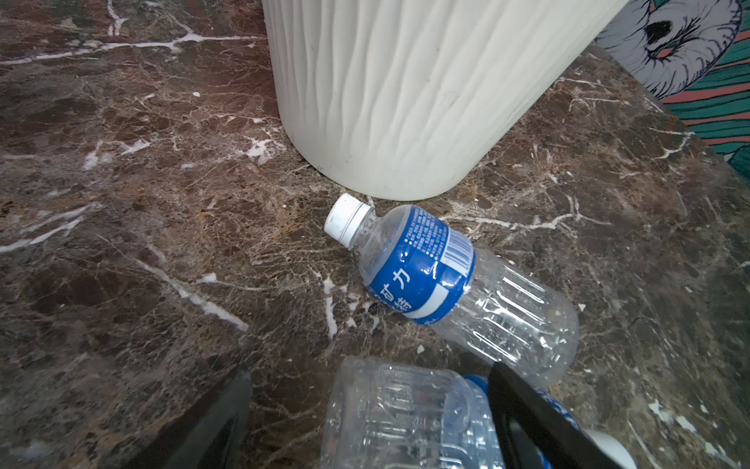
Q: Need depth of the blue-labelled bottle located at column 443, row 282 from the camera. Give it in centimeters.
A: 14.6
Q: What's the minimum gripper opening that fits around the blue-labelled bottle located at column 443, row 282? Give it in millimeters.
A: 51
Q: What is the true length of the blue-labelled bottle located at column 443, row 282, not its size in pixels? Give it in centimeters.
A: 16.0
